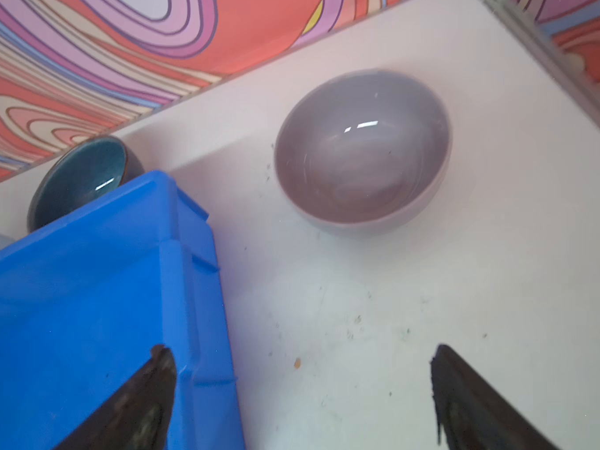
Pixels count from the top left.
how much to nudge the hand left or right for the lavender bowl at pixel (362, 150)
(Unit: m)
Right by 0.067 m.
If the hand keeps moving straight where it points, how far until the fingertips are level with the lavender bowl? (Unit: m)
0.249 m.
